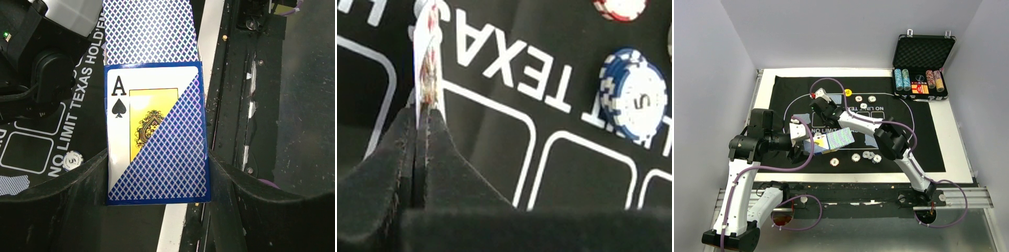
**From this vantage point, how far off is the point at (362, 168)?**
approximately 3.9 inches

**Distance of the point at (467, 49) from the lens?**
approximately 8.6 inches

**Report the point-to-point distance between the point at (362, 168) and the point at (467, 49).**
approximately 4.9 inches

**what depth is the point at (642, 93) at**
approximately 10.6 inches

